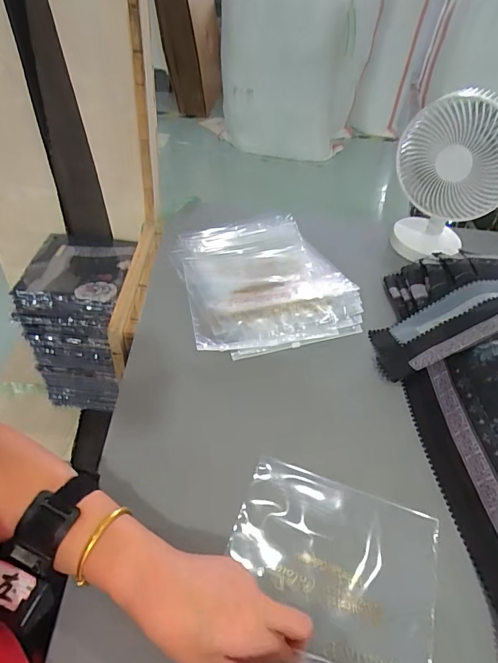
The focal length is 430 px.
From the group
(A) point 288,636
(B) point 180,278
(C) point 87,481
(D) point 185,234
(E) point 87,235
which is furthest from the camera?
(E) point 87,235

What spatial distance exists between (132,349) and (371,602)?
40.2cm

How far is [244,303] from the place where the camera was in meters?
0.645

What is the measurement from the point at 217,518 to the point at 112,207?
612 millimetres

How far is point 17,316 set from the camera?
0.728m

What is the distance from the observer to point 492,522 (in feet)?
1.394

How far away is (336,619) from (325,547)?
6.3 centimetres

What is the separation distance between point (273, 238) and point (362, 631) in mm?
578

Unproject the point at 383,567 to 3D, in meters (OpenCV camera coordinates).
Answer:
(0.133, 0.233, 0.419)

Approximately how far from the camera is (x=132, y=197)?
78.3 cm

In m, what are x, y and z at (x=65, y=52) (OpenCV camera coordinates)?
(-0.242, -0.368, 0.587)

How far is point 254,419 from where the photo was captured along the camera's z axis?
1.683 ft

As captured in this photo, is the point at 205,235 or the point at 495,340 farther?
the point at 205,235

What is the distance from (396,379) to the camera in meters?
0.571

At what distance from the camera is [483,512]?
0.451 m

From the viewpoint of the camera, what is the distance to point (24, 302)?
0.715 metres

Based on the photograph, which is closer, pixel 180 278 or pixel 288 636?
pixel 288 636

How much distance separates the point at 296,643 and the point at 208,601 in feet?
0.262

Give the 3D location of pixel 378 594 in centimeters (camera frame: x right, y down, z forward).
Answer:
(12.4, 25.0, 40.5)

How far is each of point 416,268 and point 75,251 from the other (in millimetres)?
596

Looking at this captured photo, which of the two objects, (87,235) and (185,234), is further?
(87,235)

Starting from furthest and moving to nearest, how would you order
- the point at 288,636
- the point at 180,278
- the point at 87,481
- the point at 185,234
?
1. the point at 185,234
2. the point at 180,278
3. the point at 87,481
4. the point at 288,636

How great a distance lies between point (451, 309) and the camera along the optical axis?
23.44 inches
